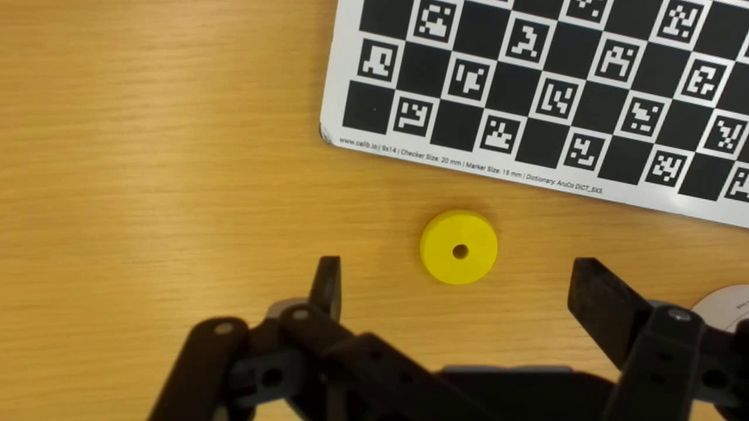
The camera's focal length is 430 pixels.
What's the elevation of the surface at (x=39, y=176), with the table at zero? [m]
Approx. 0.000 m
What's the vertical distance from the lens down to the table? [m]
Approx. 0.196 m
